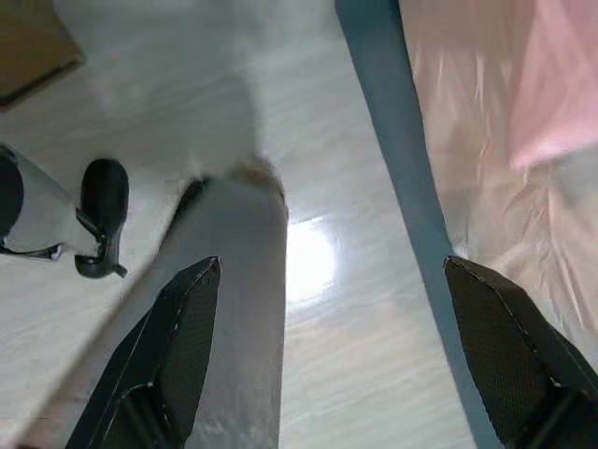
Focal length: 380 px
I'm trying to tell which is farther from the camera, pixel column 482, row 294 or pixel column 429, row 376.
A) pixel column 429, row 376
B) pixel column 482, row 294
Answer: A
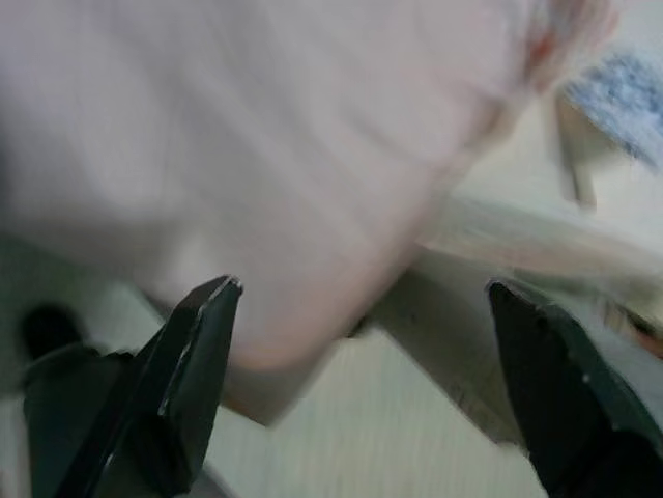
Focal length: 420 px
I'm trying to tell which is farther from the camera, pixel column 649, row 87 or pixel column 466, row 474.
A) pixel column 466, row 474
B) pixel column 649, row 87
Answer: A
